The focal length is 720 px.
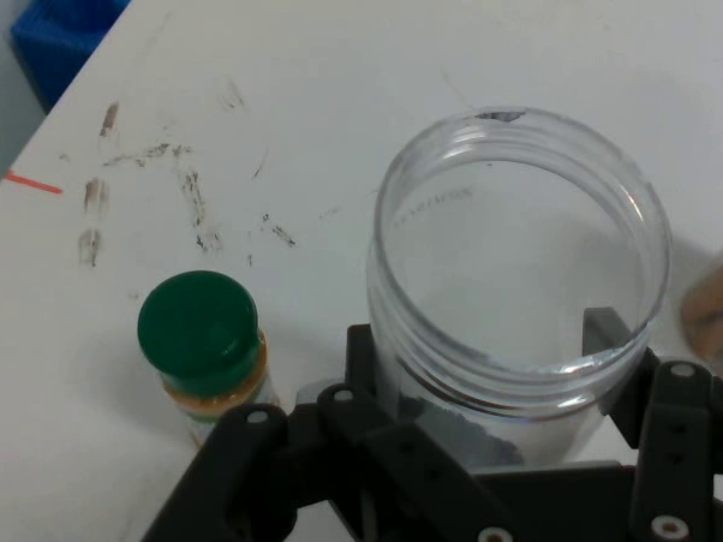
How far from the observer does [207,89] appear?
40.6cm

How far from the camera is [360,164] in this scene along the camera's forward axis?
38.4cm

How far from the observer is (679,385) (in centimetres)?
14.2

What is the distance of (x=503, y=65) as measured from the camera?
0.422 meters

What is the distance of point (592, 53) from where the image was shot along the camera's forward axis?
429mm

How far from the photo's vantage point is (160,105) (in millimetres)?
399

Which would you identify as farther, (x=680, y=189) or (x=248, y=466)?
(x=680, y=189)

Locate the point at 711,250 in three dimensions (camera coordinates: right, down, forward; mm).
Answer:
(174, -10, 363)

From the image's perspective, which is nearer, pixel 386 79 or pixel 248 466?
pixel 248 466

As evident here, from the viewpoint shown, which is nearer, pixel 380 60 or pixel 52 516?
pixel 52 516

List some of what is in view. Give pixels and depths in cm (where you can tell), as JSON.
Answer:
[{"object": "green cap", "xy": [202, 346], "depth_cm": 21.8}, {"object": "clear jar", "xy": [519, 256]}]

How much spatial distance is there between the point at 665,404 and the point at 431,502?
5.6cm

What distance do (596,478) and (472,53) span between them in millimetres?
351

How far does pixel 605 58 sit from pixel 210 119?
0.758ft

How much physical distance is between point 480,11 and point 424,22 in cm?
3.7

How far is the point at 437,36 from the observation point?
17.00 inches

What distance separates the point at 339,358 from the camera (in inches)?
12.93

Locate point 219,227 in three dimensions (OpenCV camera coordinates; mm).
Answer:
(-71, -22, 362)
